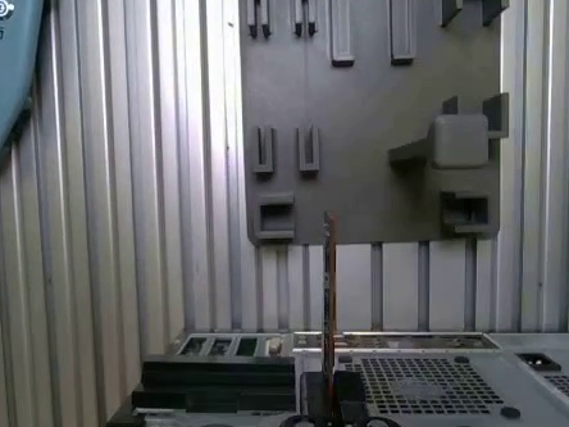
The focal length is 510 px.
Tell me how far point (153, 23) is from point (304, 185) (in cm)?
17.9

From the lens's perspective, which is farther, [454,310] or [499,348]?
[454,310]

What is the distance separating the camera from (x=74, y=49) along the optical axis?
418 millimetres

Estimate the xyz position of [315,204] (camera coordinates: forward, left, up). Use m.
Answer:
(0.413, -0.026, 0.007)

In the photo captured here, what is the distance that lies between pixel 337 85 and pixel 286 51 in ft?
0.159

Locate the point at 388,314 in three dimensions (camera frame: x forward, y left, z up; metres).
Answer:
(0.421, -0.088, -0.085)

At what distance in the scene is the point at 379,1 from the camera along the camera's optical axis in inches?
15.83

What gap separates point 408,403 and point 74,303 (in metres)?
0.294

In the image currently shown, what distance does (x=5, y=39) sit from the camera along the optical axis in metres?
0.380

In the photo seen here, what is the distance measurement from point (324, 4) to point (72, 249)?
287mm

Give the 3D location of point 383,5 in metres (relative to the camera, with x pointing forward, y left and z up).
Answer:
(0.402, -0.078, 0.163)

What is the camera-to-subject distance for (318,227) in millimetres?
414

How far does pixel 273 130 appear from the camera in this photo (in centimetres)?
40.9

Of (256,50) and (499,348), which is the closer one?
(499,348)

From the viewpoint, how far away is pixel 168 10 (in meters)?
0.416

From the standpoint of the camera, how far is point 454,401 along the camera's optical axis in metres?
0.283

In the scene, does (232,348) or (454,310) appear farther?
(454,310)

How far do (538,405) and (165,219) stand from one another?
11.83 inches

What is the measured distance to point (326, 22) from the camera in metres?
0.404

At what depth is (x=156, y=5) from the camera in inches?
16.37

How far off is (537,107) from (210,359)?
1.067 feet
